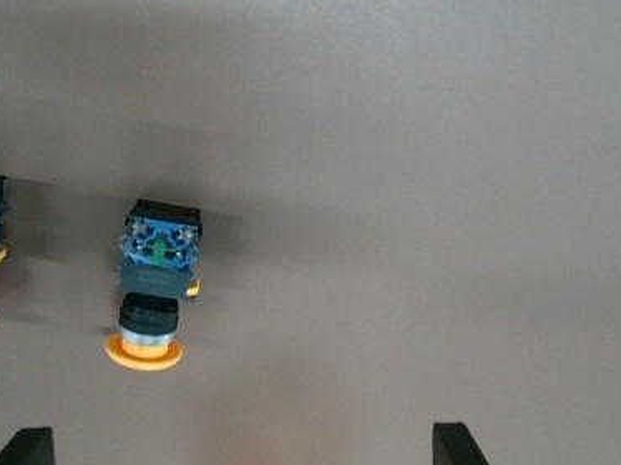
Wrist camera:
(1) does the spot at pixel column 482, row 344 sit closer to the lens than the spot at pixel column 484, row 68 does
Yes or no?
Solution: No.
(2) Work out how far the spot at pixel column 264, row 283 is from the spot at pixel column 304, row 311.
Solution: About 2.8cm.
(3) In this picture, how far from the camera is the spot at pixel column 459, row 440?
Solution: About 14.0cm.
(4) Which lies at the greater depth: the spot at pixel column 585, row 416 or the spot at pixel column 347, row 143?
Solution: The spot at pixel column 585, row 416.
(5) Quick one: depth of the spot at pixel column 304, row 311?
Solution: About 35.4cm.
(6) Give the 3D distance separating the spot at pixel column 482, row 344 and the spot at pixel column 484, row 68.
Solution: About 15.6cm.
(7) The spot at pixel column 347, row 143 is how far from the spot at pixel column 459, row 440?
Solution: About 20.5cm.
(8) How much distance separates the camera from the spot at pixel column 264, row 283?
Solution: About 34.6cm.
